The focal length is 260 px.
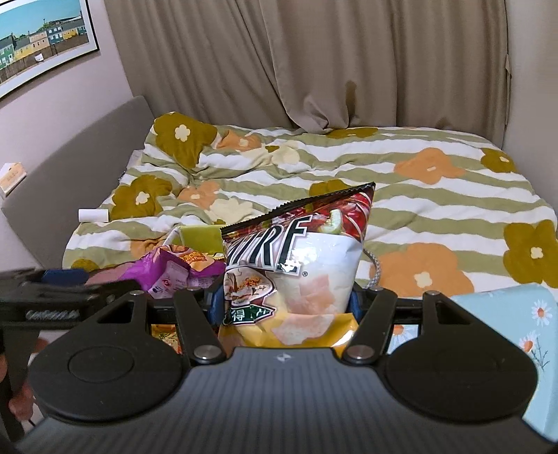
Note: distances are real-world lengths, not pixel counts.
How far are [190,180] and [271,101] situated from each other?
604 millimetres

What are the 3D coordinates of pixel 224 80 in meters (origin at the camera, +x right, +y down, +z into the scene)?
(-0.316, -0.749, 1.260)

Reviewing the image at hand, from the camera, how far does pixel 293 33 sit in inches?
38.41

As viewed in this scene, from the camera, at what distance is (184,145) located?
1.074 meters

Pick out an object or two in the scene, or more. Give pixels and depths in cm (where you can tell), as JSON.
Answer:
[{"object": "purple bag", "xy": [174, 269], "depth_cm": 25.1}, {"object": "white roll", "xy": [92, 215], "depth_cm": 81.7}, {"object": "light-blue daisy-print cloth", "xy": [506, 325]}, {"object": "grey headboard", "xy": [87, 157], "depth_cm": 96.6}]

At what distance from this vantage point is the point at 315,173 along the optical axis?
99.0 centimetres

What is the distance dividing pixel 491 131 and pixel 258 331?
62.14 inches

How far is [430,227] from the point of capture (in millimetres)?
685

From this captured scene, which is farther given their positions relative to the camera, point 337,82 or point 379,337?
point 337,82

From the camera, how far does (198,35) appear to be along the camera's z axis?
3.536 ft

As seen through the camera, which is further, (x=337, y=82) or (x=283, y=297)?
(x=337, y=82)

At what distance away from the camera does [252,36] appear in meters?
1.030

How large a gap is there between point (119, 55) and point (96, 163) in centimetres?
76.6

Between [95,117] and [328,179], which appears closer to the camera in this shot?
[328,179]

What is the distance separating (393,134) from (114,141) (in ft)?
4.546

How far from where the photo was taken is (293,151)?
3.481 ft

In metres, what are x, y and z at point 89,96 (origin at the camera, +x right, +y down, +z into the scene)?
(-1.052, -0.655, 1.011)

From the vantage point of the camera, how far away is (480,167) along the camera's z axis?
31.79 inches
